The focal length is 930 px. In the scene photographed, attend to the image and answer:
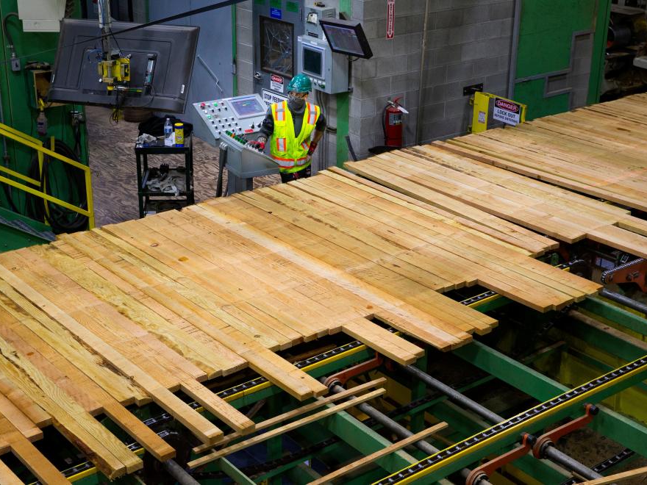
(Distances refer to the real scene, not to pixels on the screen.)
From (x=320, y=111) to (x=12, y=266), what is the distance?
3.78 meters

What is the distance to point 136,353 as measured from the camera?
17.2 ft

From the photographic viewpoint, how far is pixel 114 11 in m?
15.6

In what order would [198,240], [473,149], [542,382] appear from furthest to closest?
[473,149], [198,240], [542,382]

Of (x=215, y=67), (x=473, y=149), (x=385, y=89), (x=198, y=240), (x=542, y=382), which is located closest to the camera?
(x=542, y=382)

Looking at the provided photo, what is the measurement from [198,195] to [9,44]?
3.09m

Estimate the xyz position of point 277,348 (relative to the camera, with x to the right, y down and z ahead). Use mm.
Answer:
(-263, 607, 5301)

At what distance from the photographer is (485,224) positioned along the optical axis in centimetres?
704

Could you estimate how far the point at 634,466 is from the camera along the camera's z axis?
24.2 ft

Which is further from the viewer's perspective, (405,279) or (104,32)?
(104,32)

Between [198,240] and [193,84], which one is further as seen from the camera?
[193,84]

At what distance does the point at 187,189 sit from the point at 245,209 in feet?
8.16

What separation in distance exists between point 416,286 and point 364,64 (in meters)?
5.16

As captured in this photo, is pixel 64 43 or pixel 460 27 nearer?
pixel 64 43

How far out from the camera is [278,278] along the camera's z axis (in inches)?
242

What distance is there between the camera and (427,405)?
587 centimetres

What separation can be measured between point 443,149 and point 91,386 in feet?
15.9

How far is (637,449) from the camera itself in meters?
5.09

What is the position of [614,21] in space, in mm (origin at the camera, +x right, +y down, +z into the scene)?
(4518, -3432, 14399)

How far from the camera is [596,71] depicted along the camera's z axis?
13.3 metres

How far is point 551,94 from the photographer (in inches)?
504

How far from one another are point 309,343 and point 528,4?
25.0ft

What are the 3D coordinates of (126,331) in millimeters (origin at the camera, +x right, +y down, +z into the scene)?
(-1161, 523, 5475)
